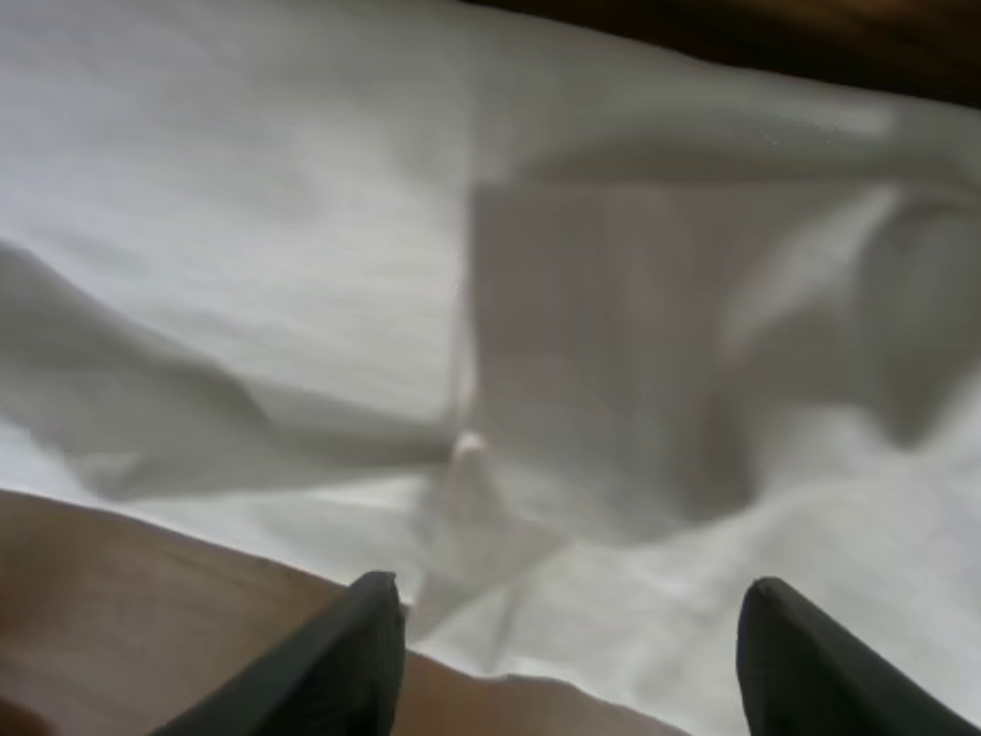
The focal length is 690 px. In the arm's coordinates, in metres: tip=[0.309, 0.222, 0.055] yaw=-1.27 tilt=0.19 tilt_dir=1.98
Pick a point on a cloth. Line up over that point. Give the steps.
Cloth: pixel (374, 188)
Where the gripper would land: (616, 423)
Offset right in the image: about -0.049 m
Offset up in the image: about 0.044 m
Image right, in the arm's axes = (cos(yaw), sin(yaw)) = (cos(-1.27), sin(-1.27)) = (0.296, -0.955)
Image up, in the arm's axes = (-sin(yaw), cos(yaw)) = (0.955, 0.296)
Move = offset right * image right + offset up * image up = -0.049 * (0.296, -0.955) + 0.044 * (0.955, 0.296) = (0.028, 0.060) m
Goal = tip + move = (0.309, 0.222) + (0.028, 0.060) = (0.337, 0.282) m
Distance to move = sqrt(0.028^2 + 0.060^2) = 0.066 m
Lined up to begin with (within 0.02 m)? 0.066 >= 0.02, so no
